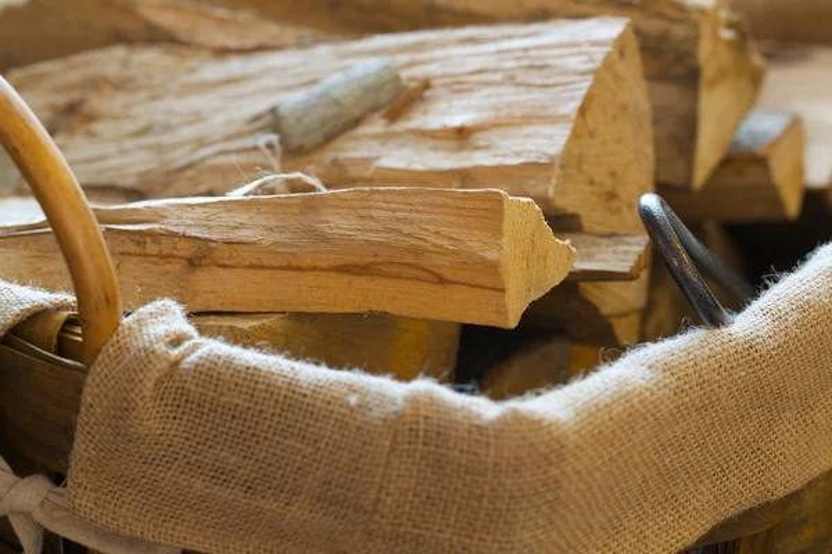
How far is the curved metal hook from where the picture was taken? No need to be exact. Reply in plain English.
=> By my estimate, the curved metal hook is 54 cm from the camera.
Which lies at a shorter distance from the camera: the point at (674, 381) or the pale wood log located at (440, 141)? Reply in plain English.
=> Of the point at (674, 381) and the pale wood log located at (440, 141), the shallower in depth is the point at (674, 381).
How long would a straight line from the grey cylindrical object located at (336, 104) to the curved metal hook located at (684, 259) be? No need to be exact. Reply in plain English.
=> Measured point to point, the grey cylindrical object located at (336, 104) and the curved metal hook located at (684, 259) are 25 cm apart.
From the viewpoint of this shot, is the grey cylindrical object under 40 cm away? (Y/N)
=> N.
Distance between the pale wood log located at (440, 141) and the point at (40, 267) please
No need to be exact. Reply in plain English.
=> The distance separating the pale wood log located at (440, 141) and the point at (40, 267) is roughly 19 cm.
camera to the point at (401, 409) distance pls
No need to be exact. Reply in plain English.
=> The image puts the point at (401, 409) at a depth of 48 cm.
